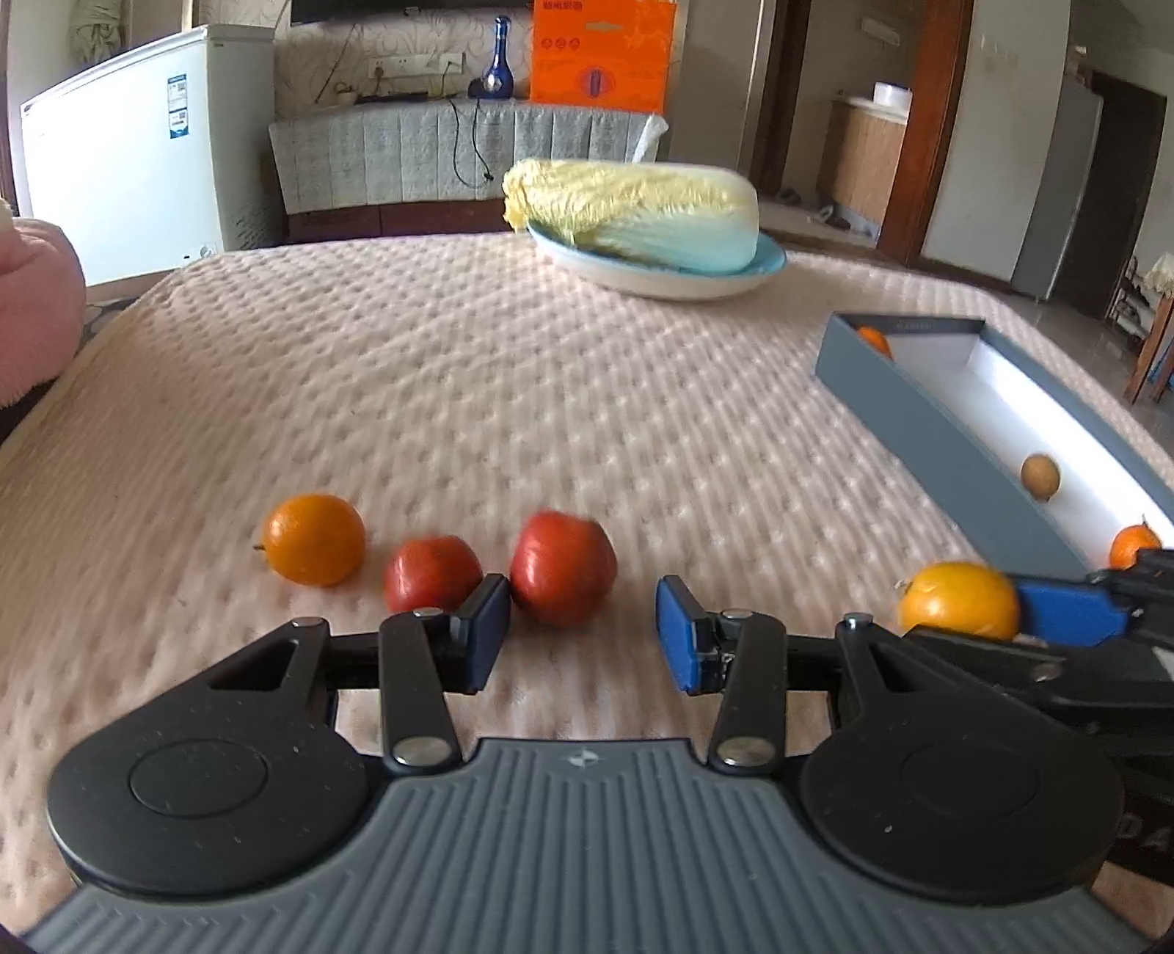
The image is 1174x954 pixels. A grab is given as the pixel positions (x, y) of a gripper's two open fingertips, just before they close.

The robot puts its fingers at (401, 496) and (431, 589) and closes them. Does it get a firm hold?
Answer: No

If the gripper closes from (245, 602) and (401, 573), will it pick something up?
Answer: No

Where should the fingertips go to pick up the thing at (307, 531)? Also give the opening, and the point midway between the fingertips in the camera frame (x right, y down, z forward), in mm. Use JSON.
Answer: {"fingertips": [[230, 556], [421, 547]], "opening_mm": 71, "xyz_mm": [-89, 32, 168]}

